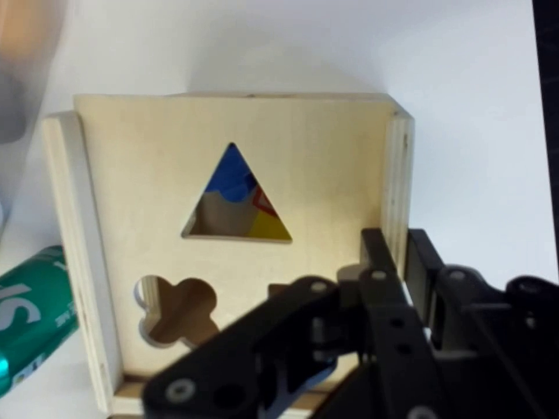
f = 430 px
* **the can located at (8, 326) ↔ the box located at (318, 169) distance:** 22.4 centimeters
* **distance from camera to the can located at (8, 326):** 27.0 centimeters
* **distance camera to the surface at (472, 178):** 28.1 centimeters
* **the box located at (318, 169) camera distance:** 16.1 centimeters
